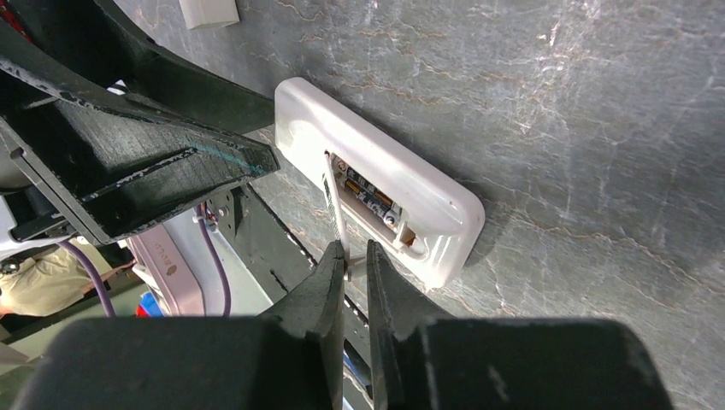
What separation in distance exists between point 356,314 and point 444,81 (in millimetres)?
92

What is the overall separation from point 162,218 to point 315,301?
0.120m

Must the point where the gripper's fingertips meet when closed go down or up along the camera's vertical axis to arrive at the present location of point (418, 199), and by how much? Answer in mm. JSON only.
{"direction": "up", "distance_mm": 20}

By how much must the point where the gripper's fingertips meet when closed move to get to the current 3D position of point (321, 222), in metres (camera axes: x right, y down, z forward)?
(-0.025, -0.006, 0.099)

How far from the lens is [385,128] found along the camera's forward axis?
0.564ft

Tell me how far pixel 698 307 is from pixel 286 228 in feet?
0.816

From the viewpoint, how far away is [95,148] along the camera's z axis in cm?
15.1

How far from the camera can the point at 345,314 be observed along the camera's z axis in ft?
0.251

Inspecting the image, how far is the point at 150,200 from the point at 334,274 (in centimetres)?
11.3

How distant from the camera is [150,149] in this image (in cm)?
15.7

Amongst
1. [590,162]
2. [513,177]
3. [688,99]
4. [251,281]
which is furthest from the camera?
[251,281]

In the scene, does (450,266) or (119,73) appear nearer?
(450,266)

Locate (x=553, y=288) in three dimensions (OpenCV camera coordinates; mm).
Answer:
(72, 31, 137)

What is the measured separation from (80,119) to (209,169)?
0.051 m

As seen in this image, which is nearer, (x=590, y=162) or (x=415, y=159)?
(x=590, y=162)

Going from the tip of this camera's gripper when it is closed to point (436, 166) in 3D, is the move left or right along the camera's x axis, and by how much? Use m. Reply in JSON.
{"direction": "right", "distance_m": 0.034}

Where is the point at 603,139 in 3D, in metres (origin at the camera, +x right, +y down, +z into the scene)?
(0.071, -0.019, 0.107)

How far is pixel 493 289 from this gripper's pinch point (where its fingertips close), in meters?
0.063

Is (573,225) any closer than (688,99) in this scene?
No

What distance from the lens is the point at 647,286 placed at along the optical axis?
0.112 metres

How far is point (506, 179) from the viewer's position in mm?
135

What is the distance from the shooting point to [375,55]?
6.28 inches

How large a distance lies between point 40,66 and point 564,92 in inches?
6.99

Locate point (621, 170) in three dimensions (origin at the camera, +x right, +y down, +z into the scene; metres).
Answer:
(0.076, -0.010, 0.106)

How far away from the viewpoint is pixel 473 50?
4.96 inches

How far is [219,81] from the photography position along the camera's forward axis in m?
0.215

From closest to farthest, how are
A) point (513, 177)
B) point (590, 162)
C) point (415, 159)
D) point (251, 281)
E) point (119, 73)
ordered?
1. point (590, 162)
2. point (513, 177)
3. point (415, 159)
4. point (119, 73)
5. point (251, 281)
